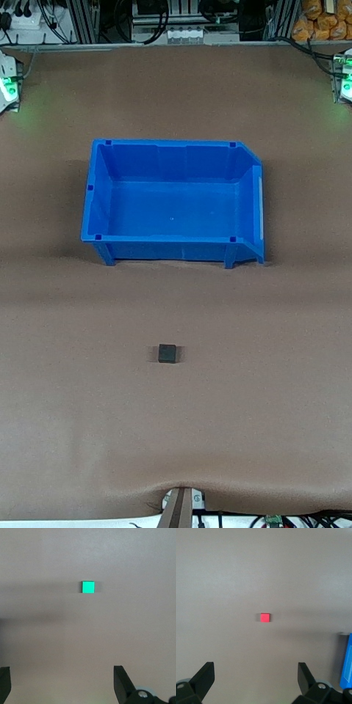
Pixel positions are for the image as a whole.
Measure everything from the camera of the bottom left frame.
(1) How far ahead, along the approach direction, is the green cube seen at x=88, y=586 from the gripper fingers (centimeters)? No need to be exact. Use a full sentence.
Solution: The along-axis distance from the fingertips to the green cube seen at x=88, y=586 works out to 38 cm.
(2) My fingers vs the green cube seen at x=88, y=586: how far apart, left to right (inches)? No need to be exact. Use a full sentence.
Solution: With respect to the gripper tips, the lateral displacement of the green cube seen at x=88, y=586 is 2 in to the right.
